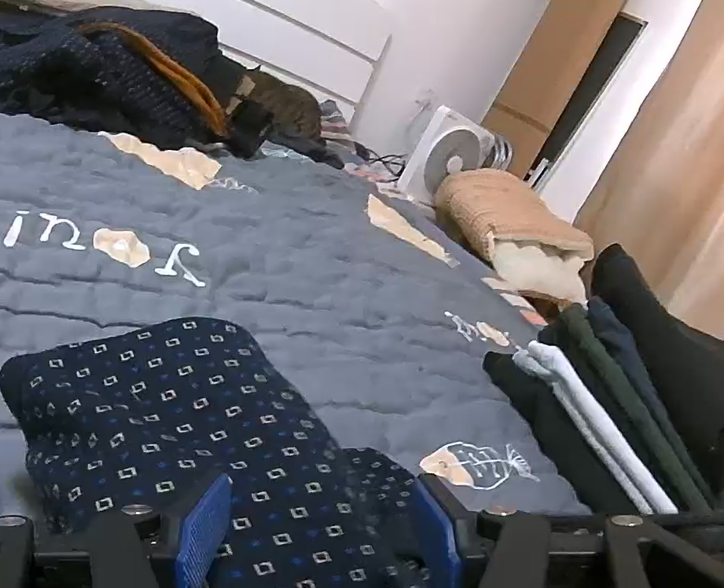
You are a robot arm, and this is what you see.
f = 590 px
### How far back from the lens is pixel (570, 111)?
The camera depth at pixel (570, 111) is 199.4cm.

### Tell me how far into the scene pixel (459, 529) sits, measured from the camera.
The camera is separated from pixel (459, 529) by 10.3cm.

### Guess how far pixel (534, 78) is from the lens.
Pixel (534, 78) has a depth from the camera of 202.7cm.

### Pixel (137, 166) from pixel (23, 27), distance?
The actual distance between pixel (137, 166) and pixel (23, 27) is close to 41.0cm.

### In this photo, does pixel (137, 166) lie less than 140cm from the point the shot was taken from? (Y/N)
Y

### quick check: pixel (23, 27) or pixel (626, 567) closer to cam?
Looking at pixel (23, 27) and pixel (626, 567), the camera sits closer to pixel (626, 567).

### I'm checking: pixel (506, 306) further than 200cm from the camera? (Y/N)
N

